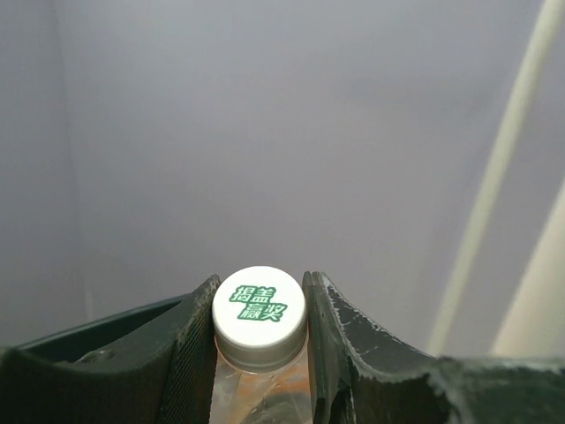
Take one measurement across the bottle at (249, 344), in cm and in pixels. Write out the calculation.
Actual size: about 2.7 cm
Endpoints: (216, 344), (305, 344)
Size in the image = 305 - 216 = 89 px
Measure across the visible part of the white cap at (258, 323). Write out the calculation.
Actual size: about 3.2 cm
Endpoints: (256, 267), (261, 371)
Size in the image = sqrt((261 - 256)^2 + (371 - 267)^2) = 104 px
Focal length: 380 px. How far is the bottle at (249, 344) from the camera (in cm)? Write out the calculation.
Depth = focal length * actual size / size in the image = 380 * 2.7 / 89 = 11.5 cm
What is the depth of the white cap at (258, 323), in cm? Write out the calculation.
Depth = focal length * actual size / size in the image = 380 * 3.2 / 104 = 11.7 cm
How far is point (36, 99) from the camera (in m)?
0.582
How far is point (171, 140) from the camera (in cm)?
61.7
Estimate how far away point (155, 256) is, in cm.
70.6
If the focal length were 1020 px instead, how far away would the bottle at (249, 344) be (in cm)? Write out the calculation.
Depth = focal length * actual size / size in the image = 1020 * 2.7 / 89 = 30.9 cm
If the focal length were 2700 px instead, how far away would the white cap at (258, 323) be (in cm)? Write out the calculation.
Depth = focal length * actual size / size in the image = 2700 * 3.2 / 104 = 83.1 cm
